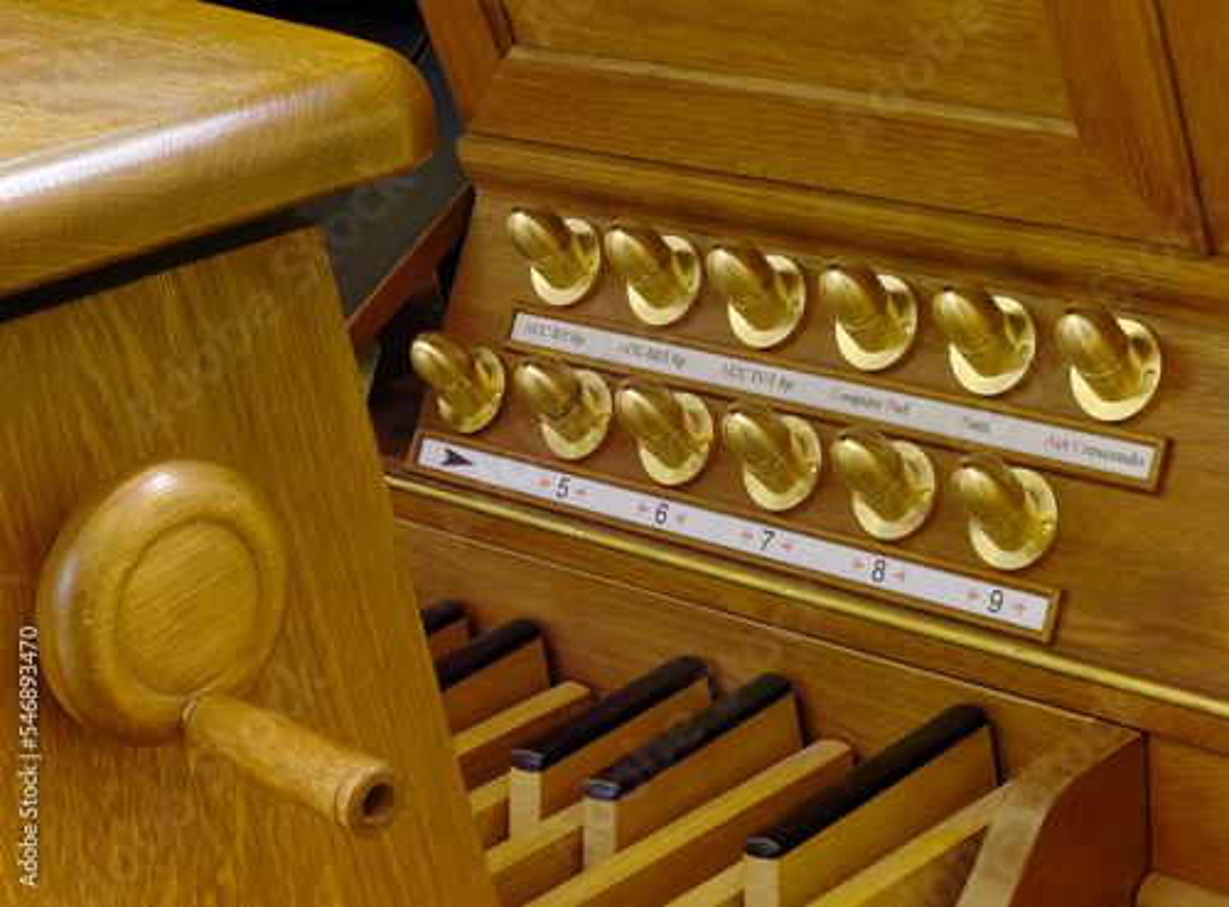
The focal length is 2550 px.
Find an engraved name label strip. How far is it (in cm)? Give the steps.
Pixel: (844, 396)
Edge pixels: (514, 328), (1154, 465)
Apparent span = √((1154 − 514)² + (465 − 328)²) = 654 px
Physical span ≈ 36.8 cm
Depth = focal length × physical span ÷ apparent span = 2550 × 36.8 ÷ 654 = 143.5 cm
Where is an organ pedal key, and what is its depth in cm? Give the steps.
Pixel: (689, 765)
Edge pixels: (586, 834), (792, 699)
Apparent span = √((792 − 586)² + (834 − 699)²) = 246 px
Physical span ≈ 13.4 cm
Depth = focal length × physical span ÷ apparent span = 2550 × 13.4 ÷ 246 = 138.9 cm
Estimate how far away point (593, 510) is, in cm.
153.3
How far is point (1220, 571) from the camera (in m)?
1.310
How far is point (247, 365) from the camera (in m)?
1.006
